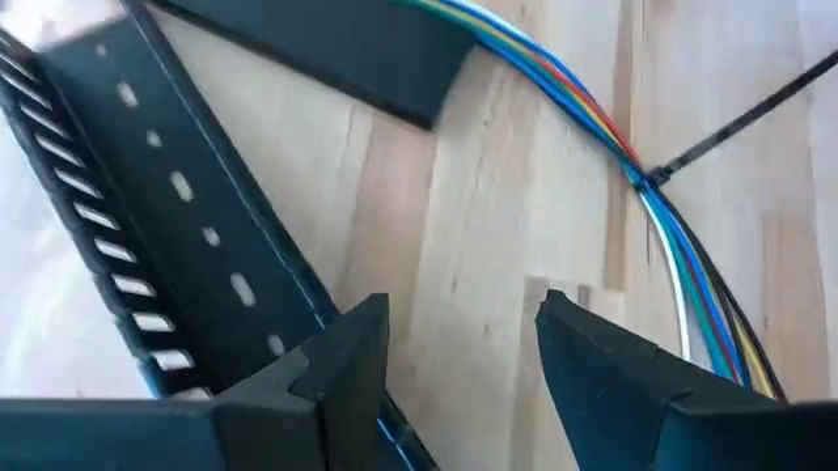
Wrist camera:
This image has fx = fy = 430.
Prompt: Would moving the thin black strap at pixel 748,118 leftward in the camera view bring it horizontally closer to the black slotted bar at pixel 132,196?
Response: Yes.

Prompt: Seen from the camera, does reaching the black slotted bar at pixel 132,196 from its left put the hand between the thin black strap at pixel 748,118 and the black slotted bar at pixel 132,196?
Response: No.

